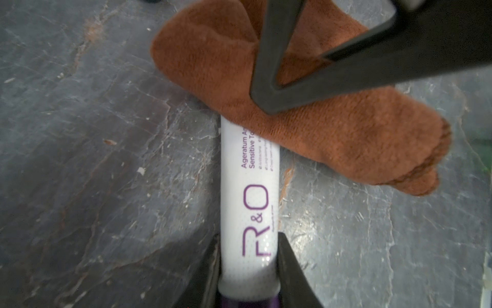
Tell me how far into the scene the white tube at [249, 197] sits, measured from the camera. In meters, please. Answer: about 0.082 meters
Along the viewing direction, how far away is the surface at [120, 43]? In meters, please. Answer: about 0.121 meters
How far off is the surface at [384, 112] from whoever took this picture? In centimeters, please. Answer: about 7.3 centimeters
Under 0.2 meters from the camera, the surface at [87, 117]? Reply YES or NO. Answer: YES
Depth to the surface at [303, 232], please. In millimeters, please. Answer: about 109 millimeters
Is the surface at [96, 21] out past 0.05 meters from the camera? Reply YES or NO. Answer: YES
